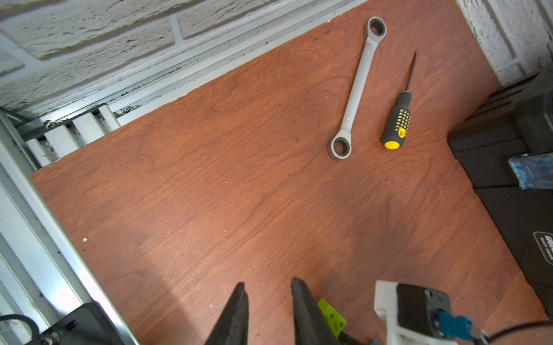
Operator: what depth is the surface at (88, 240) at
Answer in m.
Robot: 0.203
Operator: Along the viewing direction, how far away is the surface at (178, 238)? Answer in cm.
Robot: 22.3
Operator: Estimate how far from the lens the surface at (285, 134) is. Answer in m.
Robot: 0.265
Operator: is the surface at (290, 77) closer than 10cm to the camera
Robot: No.
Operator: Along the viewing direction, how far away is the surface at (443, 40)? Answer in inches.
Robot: 13.9
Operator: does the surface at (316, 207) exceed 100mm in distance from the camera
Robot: Yes.
